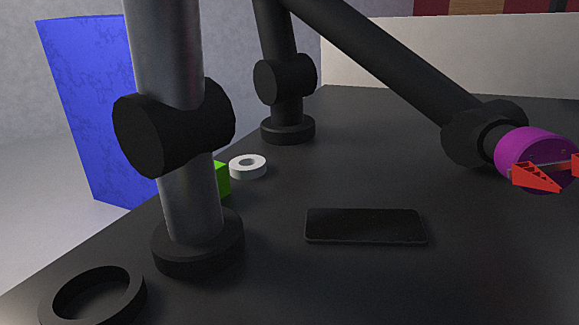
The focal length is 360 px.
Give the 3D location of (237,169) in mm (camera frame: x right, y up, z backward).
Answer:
(-92, -11, -638)

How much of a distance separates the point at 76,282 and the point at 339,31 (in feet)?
1.800

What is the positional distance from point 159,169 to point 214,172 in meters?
0.080

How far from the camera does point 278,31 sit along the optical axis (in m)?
0.705

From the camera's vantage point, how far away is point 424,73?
60.6 cm

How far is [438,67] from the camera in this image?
104.4 centimetres

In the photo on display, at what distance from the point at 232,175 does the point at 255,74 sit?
238 mm

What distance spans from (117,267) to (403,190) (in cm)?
42.2

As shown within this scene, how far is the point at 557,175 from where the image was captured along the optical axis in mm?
438

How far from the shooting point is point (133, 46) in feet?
1.079

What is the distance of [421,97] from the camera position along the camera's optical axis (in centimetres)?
61.3

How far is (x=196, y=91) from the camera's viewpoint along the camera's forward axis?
0.361 metres

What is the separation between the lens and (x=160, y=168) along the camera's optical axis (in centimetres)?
35.6

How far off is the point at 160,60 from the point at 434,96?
45.1 centimetres

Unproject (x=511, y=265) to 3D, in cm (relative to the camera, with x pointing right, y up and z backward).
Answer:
(25.4, -11.8, -42.1)

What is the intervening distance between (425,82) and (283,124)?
29.6 centimetres

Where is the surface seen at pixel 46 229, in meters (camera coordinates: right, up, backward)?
(-1.280, -0.352, -1.880)

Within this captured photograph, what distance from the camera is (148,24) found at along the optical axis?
31.1cm
